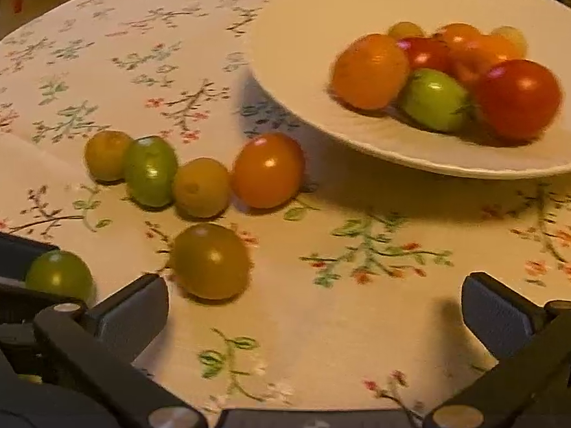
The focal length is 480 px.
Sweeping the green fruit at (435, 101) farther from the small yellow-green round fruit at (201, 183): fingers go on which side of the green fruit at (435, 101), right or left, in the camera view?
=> Left.
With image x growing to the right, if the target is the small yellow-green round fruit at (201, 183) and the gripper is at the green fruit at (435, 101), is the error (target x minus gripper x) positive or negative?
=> Negative.
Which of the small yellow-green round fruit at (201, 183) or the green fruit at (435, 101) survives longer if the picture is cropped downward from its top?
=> The small yellow-green round fruit.
